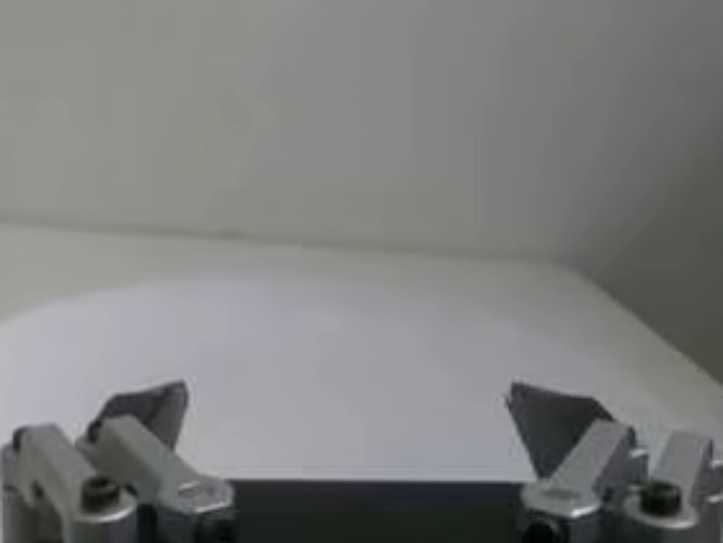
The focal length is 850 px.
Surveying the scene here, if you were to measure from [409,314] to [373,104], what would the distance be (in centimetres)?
21.5

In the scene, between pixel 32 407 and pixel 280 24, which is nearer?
pixel 32 407

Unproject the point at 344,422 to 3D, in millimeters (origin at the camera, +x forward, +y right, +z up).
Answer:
(404, -9, -70)

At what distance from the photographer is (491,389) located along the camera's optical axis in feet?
1.503

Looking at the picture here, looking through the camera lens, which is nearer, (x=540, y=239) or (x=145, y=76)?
(x=145, y=76)

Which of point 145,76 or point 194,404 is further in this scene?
point 145,76

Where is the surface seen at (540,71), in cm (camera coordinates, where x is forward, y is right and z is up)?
(67.4, 14.2, 16.1)

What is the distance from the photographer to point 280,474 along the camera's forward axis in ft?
1.149

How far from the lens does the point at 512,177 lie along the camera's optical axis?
2.297 ft

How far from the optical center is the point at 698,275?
75.4 centimetres

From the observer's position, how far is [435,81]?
665mm

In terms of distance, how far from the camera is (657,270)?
74.6cm

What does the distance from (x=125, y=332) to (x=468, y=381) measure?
0.181 m

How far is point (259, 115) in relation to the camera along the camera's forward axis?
652 millimetres

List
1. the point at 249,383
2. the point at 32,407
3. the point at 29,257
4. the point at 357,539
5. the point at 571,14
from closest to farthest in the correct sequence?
1. the point at 357,539
2. the point at 32,407
3. the point at 249,383
4. the point at 29,257
5. the point at 571,14

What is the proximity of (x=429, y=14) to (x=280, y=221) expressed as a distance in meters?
0.201

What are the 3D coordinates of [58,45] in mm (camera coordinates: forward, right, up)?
(614, -230, 170)

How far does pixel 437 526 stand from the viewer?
0.156 meters

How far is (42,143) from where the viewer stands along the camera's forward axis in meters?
0.638

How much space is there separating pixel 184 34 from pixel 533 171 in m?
0.302

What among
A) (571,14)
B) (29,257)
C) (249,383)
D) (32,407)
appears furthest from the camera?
(571,14)

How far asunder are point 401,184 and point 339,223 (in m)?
0.059

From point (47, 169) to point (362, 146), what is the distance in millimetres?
249
